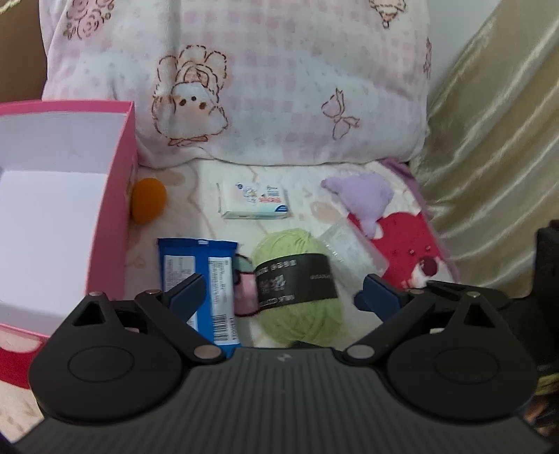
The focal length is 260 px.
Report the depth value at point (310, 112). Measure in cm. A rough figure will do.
35 cm
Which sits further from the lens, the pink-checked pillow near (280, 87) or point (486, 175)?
point (486, 175)
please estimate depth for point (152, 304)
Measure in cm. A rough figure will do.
8 cm
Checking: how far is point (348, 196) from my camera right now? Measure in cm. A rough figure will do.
37 cm
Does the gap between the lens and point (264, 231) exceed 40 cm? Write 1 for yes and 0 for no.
0
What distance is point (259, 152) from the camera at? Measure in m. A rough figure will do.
0.35 m
